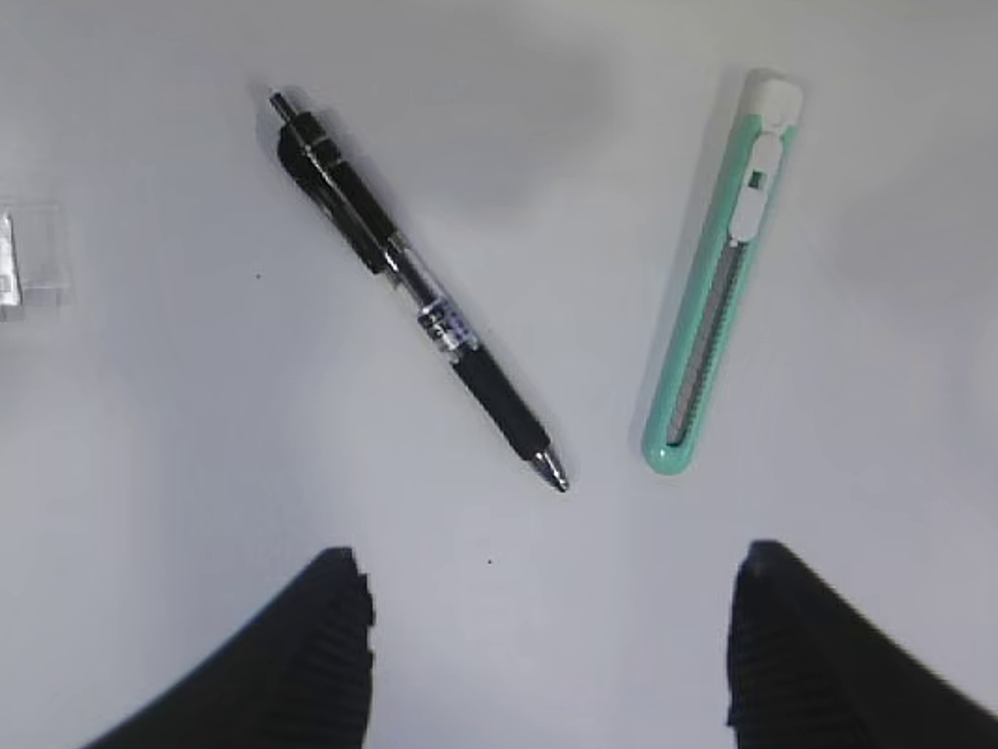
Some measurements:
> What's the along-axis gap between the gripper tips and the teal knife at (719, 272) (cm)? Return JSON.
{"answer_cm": 17.6}
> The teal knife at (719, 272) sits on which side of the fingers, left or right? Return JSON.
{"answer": "right"}
